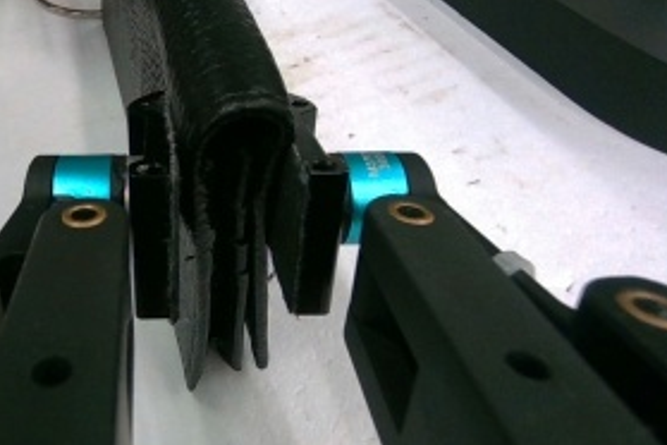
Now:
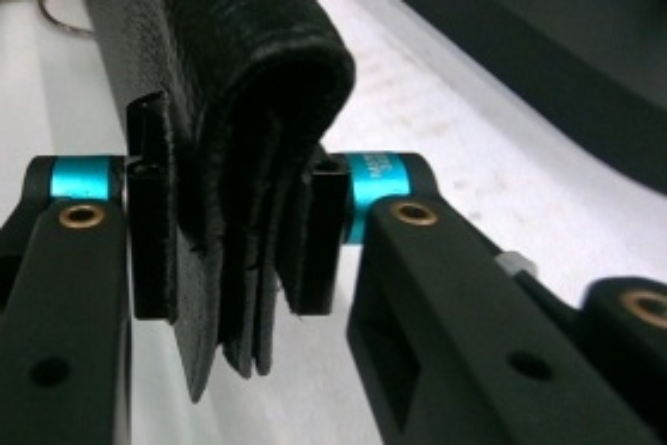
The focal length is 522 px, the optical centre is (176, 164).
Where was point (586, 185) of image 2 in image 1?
[590, 147]
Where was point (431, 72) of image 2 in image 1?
[430, 39]
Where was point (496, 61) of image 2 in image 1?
[496, 24]
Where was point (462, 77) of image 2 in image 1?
[462, 43]
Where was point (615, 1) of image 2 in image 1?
out of view
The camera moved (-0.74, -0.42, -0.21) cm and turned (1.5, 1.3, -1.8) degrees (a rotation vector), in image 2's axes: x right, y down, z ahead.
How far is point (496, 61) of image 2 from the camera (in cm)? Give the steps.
Match in image 1: (496, 24)
Lens distortion: small
Corrected for the turn = (496, 24) rotated by (-1.5, -1.3, 1.8) degrees = (482, 50)
Parallax in x = 482 - 496 = -14 px
Pixels from centre = 482 - 176 = 306 px
Depth = (focal length * move right - pixels from centre * move ahead) / parallax = (522 * (-0.74) - 306 * (-0.21)) / (-14) = (-386.28 - (-64.26)) / (-14) = -322.02 / (-14) = 23.0 cm
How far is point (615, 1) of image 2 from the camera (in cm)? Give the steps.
Match in image 1: out of view, so can't triangulate
Estimated depth ≈ 28.0 cm
